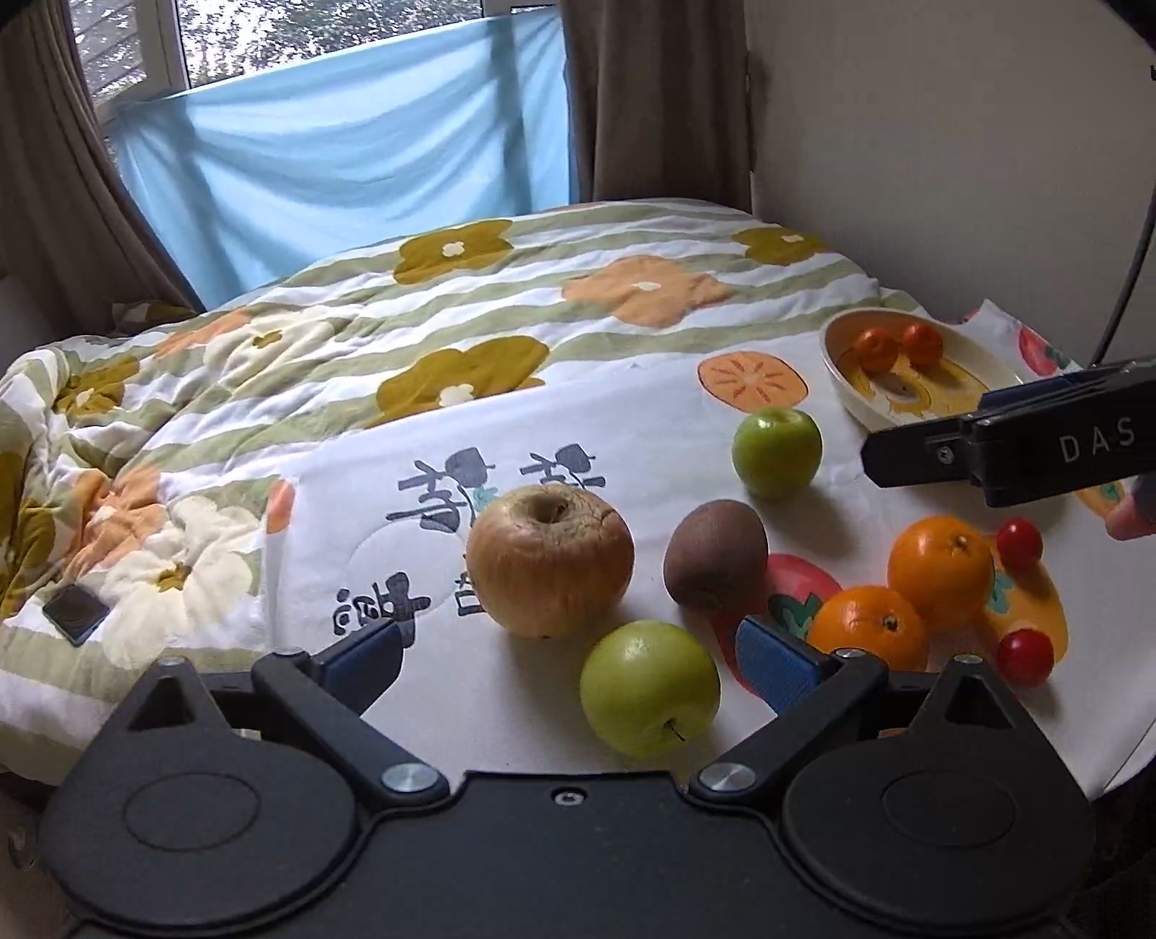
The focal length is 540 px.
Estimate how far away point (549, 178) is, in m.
1.442
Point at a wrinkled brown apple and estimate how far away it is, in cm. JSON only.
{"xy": [550, 560], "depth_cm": 21.1}
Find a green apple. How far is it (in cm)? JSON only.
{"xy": [649, 686], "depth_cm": 18.8}
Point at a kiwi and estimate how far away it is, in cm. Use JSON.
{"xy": [716, 555], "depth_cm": 24.2}
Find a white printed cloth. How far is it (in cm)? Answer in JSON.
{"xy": [579, 406], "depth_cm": 37.8}
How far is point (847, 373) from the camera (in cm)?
37.6
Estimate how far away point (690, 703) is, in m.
0.190
